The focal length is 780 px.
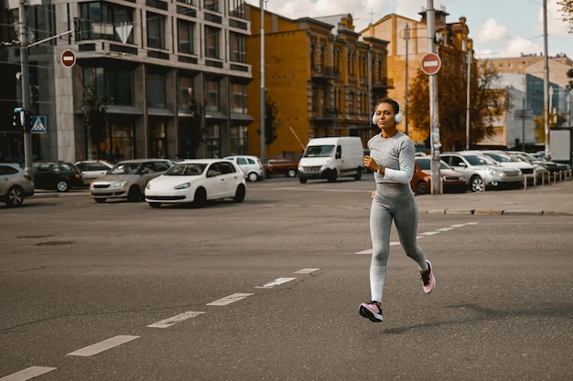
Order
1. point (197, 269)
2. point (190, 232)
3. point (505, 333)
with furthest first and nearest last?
point (190, 232) > point (197, 269) > point (505, 333)

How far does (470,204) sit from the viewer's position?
21.4 meters

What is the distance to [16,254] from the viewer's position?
41.4 feet

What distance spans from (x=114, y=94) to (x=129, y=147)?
3807 millimetres

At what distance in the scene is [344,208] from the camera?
2233cm

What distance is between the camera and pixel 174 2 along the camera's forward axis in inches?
2234

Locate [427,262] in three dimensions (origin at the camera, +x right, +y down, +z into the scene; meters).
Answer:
(1.31, 0.67, 7.29)

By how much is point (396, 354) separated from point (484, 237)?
829 centimetres

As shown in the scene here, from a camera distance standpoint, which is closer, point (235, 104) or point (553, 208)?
point (553, 208)

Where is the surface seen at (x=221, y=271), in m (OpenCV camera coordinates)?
(-0.82, 1.04, 9.98)

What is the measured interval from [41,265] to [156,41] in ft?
151

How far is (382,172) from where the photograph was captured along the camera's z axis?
6.58 metres

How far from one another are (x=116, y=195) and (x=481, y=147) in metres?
55.3

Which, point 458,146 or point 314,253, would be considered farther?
point 458,146

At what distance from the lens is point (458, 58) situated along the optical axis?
234 feet

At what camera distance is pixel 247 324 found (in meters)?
6.73

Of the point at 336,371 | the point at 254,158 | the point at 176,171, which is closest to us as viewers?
the point at 336,371

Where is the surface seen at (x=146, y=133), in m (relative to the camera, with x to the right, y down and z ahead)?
(-9.47, -3.85, 53.03)

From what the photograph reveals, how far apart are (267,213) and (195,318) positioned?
45.0ft

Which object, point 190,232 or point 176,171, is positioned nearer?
point 190,232

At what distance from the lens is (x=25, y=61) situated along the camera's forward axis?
33.6 m

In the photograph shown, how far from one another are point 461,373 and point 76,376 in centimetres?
256

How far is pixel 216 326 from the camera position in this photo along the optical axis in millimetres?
6711
